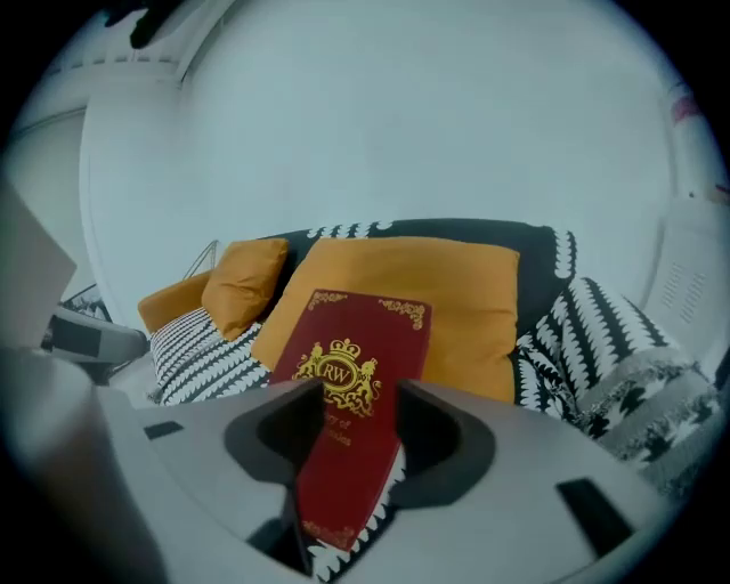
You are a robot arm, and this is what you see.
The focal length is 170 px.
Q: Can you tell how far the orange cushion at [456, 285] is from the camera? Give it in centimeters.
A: ~23.8 centimeters
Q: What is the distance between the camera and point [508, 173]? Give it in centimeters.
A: ~28.4 centimeters
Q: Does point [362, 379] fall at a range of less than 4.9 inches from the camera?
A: no
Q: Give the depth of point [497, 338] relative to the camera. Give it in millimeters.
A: ~189 millimeters
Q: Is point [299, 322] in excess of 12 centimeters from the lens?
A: yes
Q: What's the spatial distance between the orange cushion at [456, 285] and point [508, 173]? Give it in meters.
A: ~0.332 meters
